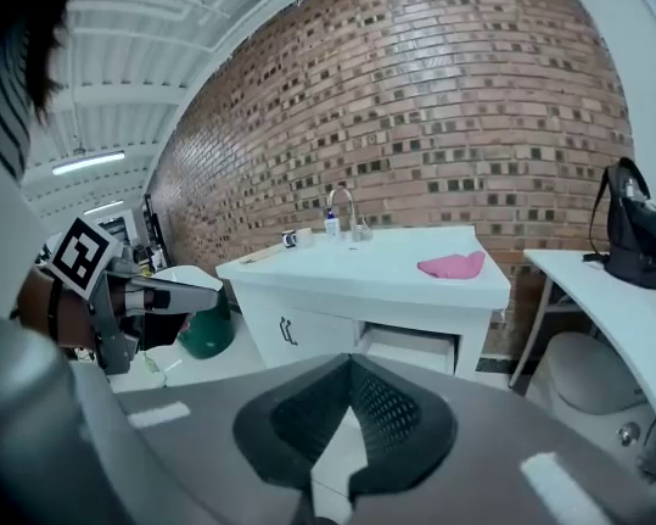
Q1. Would you say the spot at pixel x=353, y=104 sits under 50 inches away from the camera?
A1. yes

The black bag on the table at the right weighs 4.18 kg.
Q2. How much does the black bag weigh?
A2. The black bag weighs 4.18 kg.

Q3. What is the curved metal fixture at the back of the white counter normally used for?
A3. Dispensing water

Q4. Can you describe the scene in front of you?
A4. A white counter with a curved metal faucet, a bottle and a pink cloth stands against a brick wall. There is a green bin to its left and a white table with a black bag on it to its right. A person's arm with a gripper device and a black-and-white marker is visible on the left.

Q5. Tell me the distance from the viewpoint to the spot at pixel x=405, y=206.
A5. 29.3 inches

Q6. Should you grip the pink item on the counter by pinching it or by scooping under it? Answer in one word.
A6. Pinching

